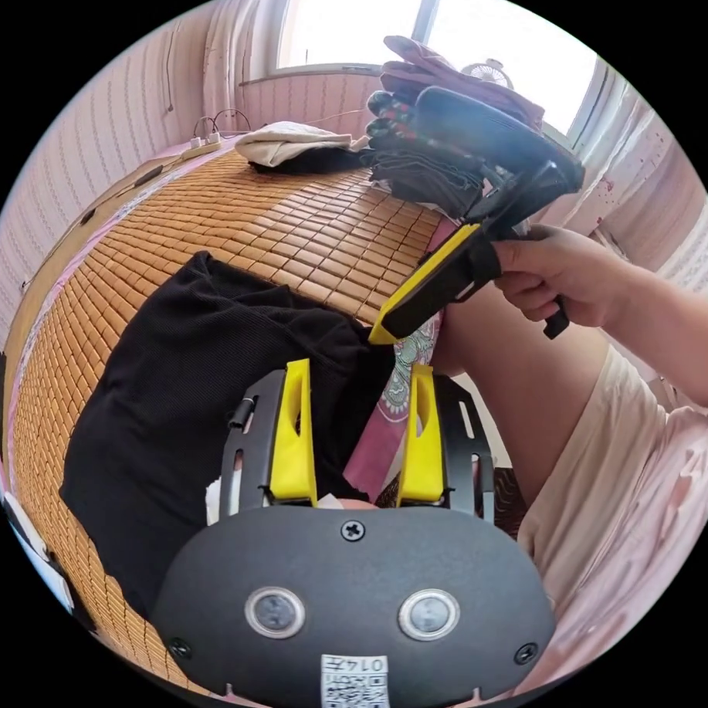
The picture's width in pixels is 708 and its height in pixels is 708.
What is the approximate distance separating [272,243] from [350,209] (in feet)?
0.56

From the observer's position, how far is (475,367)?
0.893 feet

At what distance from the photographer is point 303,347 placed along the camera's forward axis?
0.21 m

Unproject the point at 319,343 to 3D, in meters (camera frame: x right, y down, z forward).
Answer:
(-0.035, -0.011, 0.217)

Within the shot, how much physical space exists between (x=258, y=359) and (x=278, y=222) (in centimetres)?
27.0

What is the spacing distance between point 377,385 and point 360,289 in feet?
0.43

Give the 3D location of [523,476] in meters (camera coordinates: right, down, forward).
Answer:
(0.203, 0.147, 0.185)

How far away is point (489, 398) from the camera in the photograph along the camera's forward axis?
25.2cm

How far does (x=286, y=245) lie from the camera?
30.5 centimetres

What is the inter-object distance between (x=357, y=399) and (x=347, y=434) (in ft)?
0.12

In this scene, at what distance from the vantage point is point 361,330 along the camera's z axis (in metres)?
0.23

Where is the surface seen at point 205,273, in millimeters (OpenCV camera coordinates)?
(-199, -108, 241)

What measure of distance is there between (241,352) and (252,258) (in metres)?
0.17

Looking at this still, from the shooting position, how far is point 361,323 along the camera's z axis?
0.23 m

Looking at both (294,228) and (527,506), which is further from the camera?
(294,228)

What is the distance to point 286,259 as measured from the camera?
290 millimetres

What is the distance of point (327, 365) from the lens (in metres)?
0.21

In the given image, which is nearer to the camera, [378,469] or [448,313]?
[378,469]

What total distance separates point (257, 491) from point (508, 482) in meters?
0.35

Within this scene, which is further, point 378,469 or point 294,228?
point 294,228

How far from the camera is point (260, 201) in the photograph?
1.191 feet
